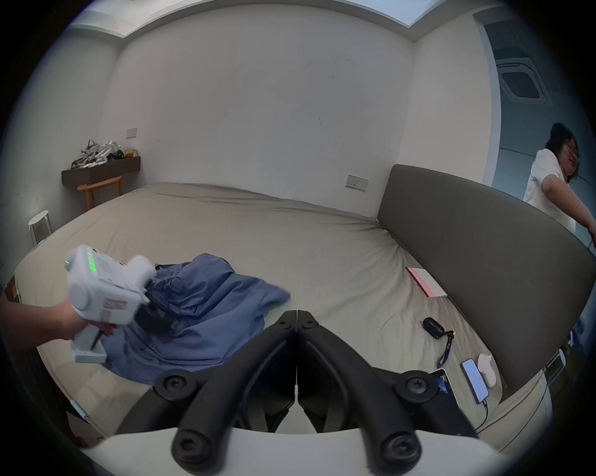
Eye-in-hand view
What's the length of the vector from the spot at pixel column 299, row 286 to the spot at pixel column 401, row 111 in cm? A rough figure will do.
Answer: ~153 centimetres
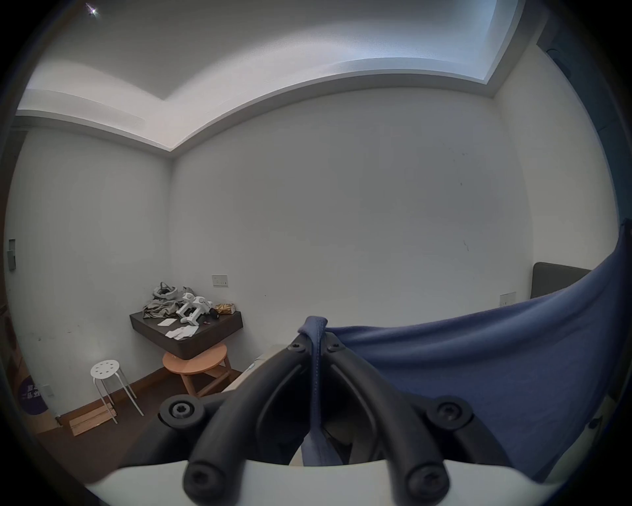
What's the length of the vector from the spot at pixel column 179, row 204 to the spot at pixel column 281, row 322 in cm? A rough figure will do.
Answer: ~153 centimetres
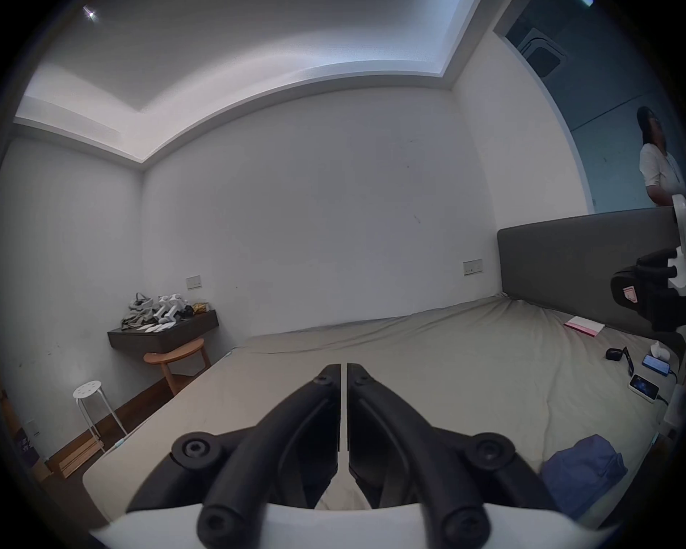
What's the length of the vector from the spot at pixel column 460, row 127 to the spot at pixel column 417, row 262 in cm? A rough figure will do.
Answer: ~124 centimetres
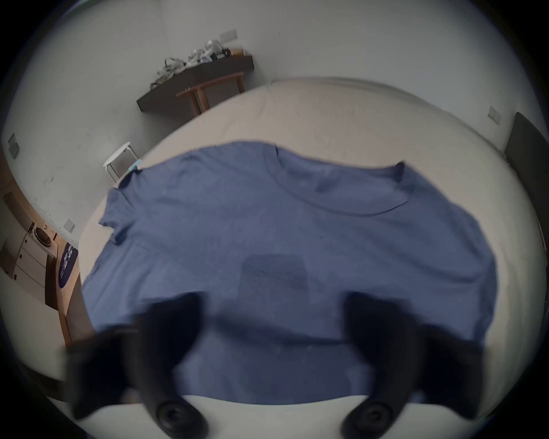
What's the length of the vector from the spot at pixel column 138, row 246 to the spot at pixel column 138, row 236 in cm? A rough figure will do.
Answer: ~2 centimetres
